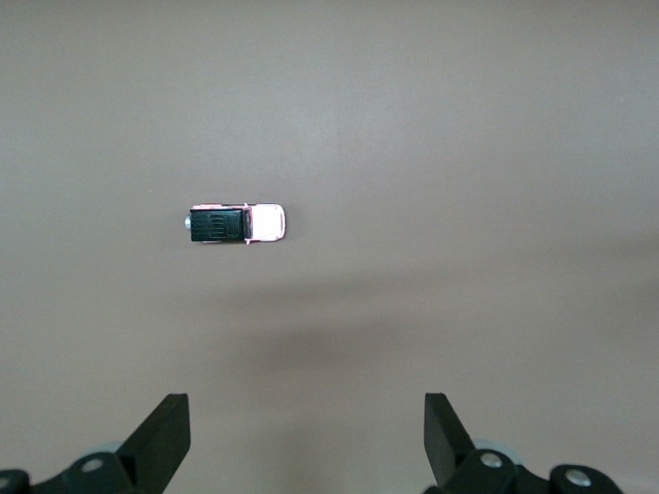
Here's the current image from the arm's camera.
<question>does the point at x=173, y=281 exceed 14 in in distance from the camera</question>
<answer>yes</answer>
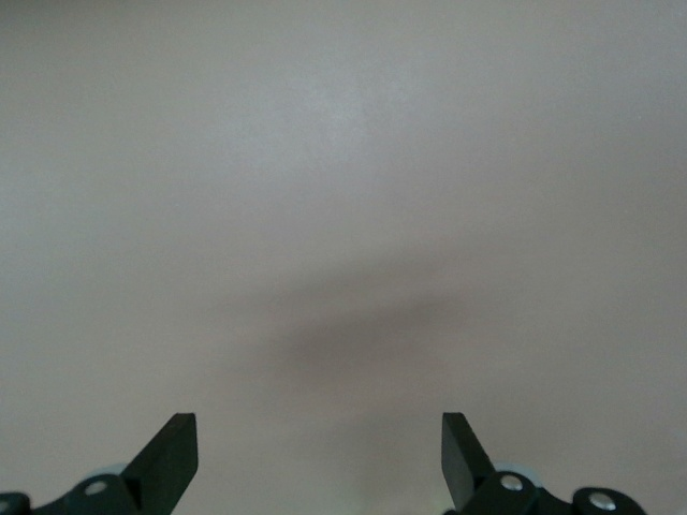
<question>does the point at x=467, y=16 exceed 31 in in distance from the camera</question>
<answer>no</answer>
